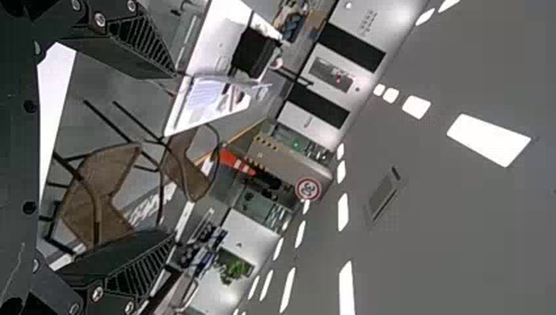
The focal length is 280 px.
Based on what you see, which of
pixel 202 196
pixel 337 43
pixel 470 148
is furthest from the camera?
pixel 337 43

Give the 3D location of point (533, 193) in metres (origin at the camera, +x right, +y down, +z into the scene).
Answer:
(1.701, 0.251, 1.880)

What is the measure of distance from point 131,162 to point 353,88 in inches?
323.91

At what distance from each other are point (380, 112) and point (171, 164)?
5.71 meters

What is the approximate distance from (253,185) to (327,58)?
5.02m

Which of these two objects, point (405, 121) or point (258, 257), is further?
point (258, 257)

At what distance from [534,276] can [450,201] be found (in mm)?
1079

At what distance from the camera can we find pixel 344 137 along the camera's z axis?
9.22 meters

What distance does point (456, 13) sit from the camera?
5126mm

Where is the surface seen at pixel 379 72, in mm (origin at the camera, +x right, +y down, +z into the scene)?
(3117, -2572, 8734)

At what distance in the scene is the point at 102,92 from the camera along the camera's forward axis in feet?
5.82

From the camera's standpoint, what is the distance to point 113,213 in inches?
62.23

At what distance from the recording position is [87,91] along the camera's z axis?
5.443ft

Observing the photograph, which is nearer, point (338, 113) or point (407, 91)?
point (407, 91)

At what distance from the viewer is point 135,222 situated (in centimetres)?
316.0

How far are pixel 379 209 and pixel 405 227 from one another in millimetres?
863

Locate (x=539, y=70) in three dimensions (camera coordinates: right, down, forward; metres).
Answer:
(2.239, -0.737, 2.416)

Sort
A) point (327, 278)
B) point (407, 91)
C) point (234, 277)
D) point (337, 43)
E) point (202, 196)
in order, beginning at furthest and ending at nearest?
1. point (234, 277)
2. point (337, 43)
3. point (407, 91)
4. point (327, 278)
5. point (202, 196)

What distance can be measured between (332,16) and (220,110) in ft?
26.84

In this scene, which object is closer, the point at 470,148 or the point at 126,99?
the point at 126,99

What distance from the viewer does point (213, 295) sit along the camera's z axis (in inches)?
377.34

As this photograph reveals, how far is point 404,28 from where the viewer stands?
841.5 cm

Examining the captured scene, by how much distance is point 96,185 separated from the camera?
140.8 cm
